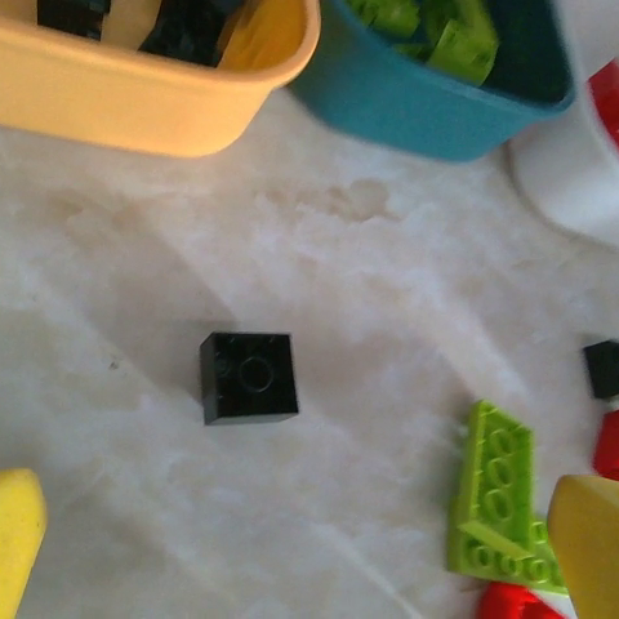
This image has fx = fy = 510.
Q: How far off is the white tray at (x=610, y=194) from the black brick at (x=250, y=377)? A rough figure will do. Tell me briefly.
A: Approximately 238 mm.
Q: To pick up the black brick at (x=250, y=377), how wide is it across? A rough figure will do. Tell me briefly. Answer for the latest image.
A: Roughly 35 mm.
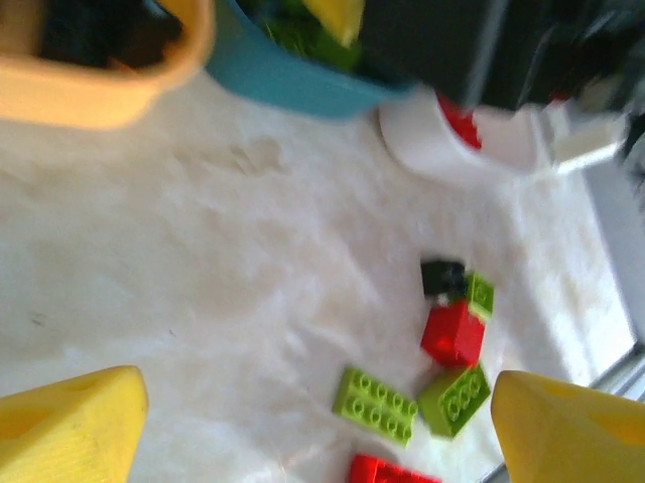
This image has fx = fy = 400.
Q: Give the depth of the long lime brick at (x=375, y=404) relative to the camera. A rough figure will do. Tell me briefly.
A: Approximately 262 mm.
